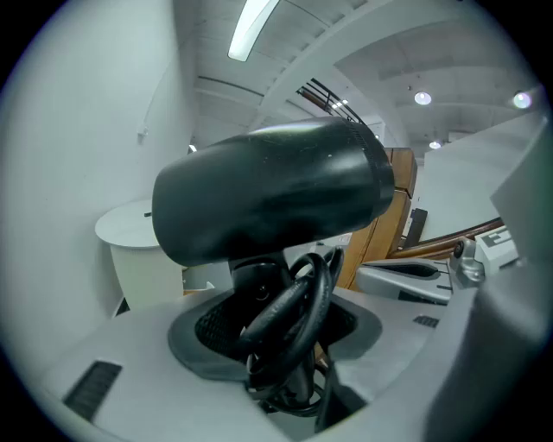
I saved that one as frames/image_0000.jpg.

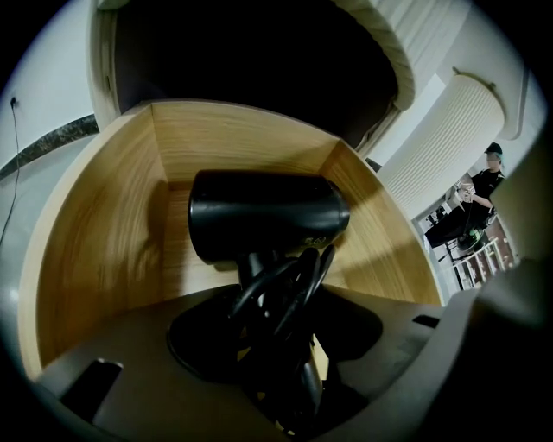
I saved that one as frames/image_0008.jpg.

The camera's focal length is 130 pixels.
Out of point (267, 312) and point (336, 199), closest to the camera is point (267, 312).
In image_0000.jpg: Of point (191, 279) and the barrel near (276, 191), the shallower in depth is the barrel near (276, 191).
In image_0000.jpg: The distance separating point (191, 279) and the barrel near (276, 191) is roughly 153 cm.
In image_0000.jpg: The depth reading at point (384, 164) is 6 cm.
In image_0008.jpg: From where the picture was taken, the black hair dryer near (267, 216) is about 8 cm away.
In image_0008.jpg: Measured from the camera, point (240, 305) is 7 cm away.
